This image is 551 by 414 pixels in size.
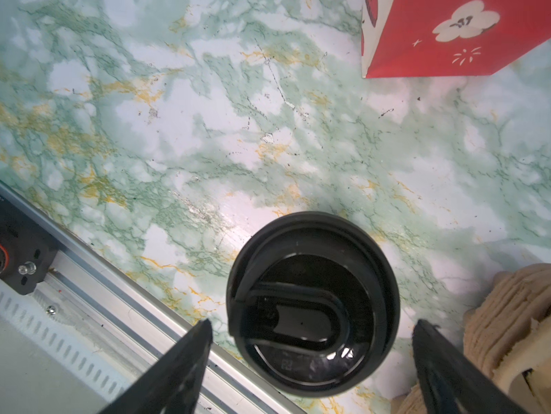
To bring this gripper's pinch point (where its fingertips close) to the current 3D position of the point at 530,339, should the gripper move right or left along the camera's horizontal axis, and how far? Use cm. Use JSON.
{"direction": "right", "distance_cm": 13.5}

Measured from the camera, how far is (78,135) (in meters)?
0.278

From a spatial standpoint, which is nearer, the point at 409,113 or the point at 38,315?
the point at 409,113

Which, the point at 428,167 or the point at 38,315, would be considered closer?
the point at 428,167

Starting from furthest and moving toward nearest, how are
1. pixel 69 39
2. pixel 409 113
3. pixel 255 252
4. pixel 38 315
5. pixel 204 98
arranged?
pixel 38 315
pixel 69 39
pixel 204 98
pixel 409 113
pixel 255 252

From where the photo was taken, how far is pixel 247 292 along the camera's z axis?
0.107 meters

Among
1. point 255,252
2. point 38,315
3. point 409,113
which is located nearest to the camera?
point 255,252

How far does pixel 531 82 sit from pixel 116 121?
393 mm

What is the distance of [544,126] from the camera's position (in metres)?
0.162

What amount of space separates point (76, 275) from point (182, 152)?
18.4cm

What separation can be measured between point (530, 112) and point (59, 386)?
560mm

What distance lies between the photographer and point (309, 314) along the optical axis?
0.104 meters

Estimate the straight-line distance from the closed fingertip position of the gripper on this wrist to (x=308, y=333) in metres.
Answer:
0.013

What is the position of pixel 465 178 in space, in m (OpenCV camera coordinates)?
(0.170, -0.023, 0.183)

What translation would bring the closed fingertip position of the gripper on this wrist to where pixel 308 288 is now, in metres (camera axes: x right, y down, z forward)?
(0.002, -0.014, 0.009)

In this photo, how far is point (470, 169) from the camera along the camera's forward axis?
181 mm

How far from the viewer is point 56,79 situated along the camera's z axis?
0.278m

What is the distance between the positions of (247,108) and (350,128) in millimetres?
101

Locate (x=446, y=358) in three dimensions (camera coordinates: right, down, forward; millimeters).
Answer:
(53, 44, 66)

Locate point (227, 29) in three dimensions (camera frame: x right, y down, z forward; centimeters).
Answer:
(-4.4, -15.8, 22.5)

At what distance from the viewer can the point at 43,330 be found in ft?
1.031

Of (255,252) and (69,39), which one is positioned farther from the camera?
(69,39)

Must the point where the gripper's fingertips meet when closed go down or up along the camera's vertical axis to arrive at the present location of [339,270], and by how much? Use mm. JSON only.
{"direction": "up", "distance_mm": 21}

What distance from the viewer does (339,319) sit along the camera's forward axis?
10.1 centimetres

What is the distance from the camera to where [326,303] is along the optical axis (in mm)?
101

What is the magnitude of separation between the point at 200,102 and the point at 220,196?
8.8 cm

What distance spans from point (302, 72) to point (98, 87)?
0.213 metres
